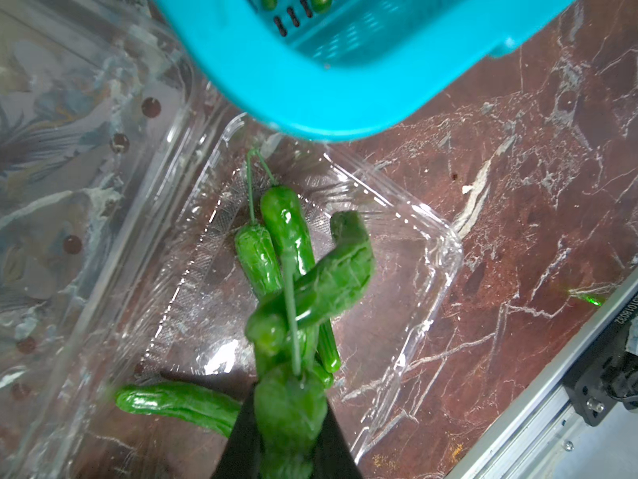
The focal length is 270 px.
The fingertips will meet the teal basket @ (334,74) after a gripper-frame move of 10mm right, 91mm up and 2mm back.
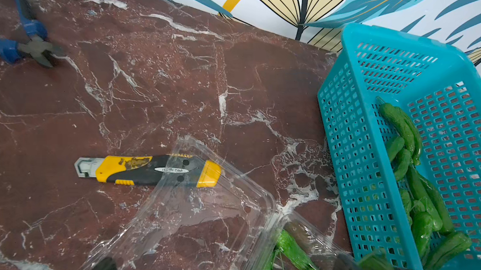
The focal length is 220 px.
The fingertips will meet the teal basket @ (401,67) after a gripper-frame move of 300mm right, 25mm up and 319mm forward.
